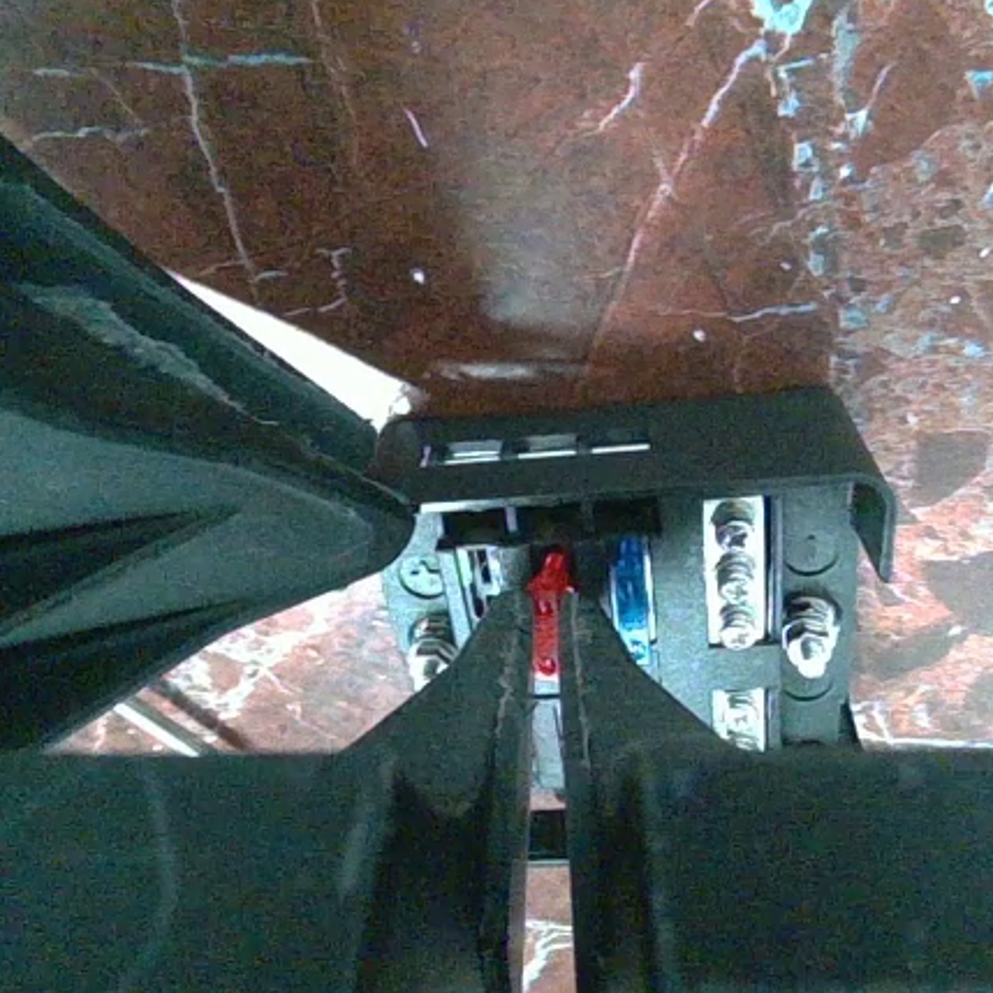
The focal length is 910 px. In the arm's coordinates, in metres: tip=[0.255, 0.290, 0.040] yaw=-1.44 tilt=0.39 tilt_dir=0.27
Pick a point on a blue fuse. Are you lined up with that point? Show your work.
Blue fuse: pixel (630, 563)
Spot straight below the gripper: (537, 513)
Offset right in the picture ≈ 0.017 m
Offset up in the picture ≈ 0.005 m (as if seen from straight overhead; perspective puts the point's pixel below the landing spot)
Picture right, in the arm's axes = (cos(yaw), sin(yaw)) = (cos(-1.44), sin(-1.44)) = (0.130, -0.991)
Picture up, in the arm's axes = (-sin(yaw), cos(yaw)) = (0.991, 0.130)
Move = offset right · picture right + offset up · picture up = 0.017 · (0.130, -0.991) + 0.005 · (0.991, 0.130) = (0.007, -0.016) m
Target = tip + move = (0.255, 0.290) + (0.007, -0.016) = (0.262, 0.274) m
Distance to move = √(0.007² + (-0.016)²) = 0.017 m
Lined up (within 0.02 m)? 0.017 < 0.02, so yes
